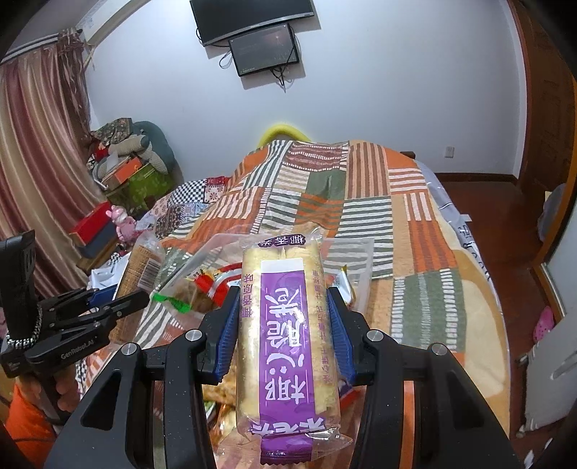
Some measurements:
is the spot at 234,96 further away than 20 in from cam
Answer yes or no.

Yes

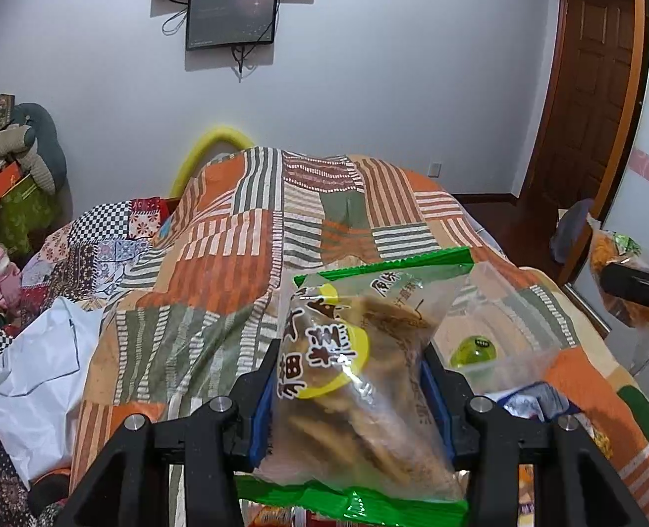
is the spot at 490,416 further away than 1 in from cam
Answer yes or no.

Yes

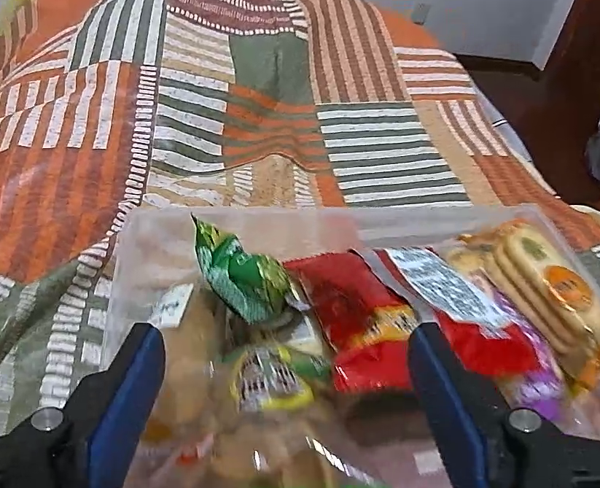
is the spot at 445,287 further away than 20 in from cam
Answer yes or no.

No

